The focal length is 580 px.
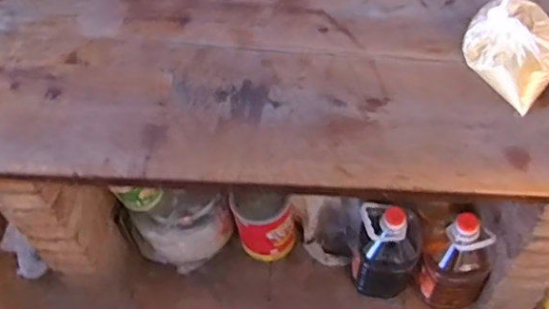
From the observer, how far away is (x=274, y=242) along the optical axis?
1.549m

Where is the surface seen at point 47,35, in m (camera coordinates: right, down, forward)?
(-0.421, -0.222, 1.099)

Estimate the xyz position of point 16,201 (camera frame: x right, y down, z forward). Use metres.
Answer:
(-0.502, 0.090, 1.169)

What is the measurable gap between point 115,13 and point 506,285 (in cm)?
101.8

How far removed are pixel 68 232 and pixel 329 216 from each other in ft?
2.311

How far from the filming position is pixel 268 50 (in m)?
1.041

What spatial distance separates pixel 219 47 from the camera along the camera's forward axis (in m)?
1.053

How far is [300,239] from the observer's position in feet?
5.429

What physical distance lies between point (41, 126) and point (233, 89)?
1.021ft

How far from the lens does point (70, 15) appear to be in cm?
112.9

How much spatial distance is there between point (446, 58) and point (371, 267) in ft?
1.941

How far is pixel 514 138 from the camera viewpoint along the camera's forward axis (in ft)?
2.970

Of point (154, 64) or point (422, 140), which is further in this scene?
point (154, 64)

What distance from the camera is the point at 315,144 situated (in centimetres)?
92.0

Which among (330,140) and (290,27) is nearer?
(330,140)

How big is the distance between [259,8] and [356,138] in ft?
1.131

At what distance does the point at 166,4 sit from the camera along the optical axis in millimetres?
1120

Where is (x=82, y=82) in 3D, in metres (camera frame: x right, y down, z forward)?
(-0.332, -0.127, 1.027)

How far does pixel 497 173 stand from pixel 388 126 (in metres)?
0.180

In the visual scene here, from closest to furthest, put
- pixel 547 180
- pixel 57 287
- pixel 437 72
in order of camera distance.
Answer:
pixel 547 180 < pixel 437 72 < pixel 57 287

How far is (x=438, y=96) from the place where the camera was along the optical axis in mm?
962

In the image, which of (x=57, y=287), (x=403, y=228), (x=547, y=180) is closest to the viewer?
(x=547, y=180)

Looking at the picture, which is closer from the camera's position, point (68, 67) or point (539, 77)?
point (539, 77)
